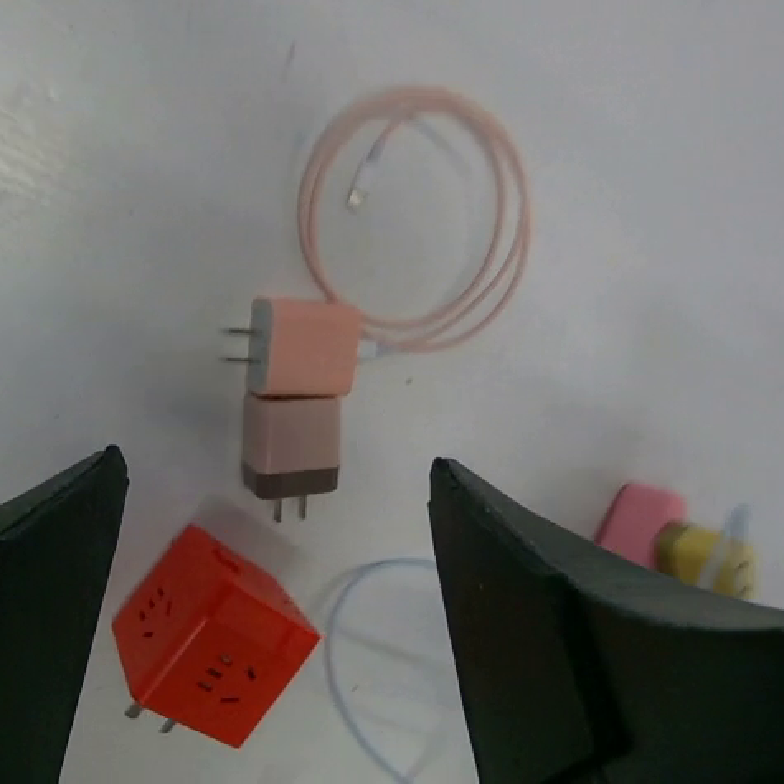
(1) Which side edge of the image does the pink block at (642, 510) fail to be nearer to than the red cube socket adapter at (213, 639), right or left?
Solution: Left
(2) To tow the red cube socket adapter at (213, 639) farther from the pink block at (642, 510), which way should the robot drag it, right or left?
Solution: Left
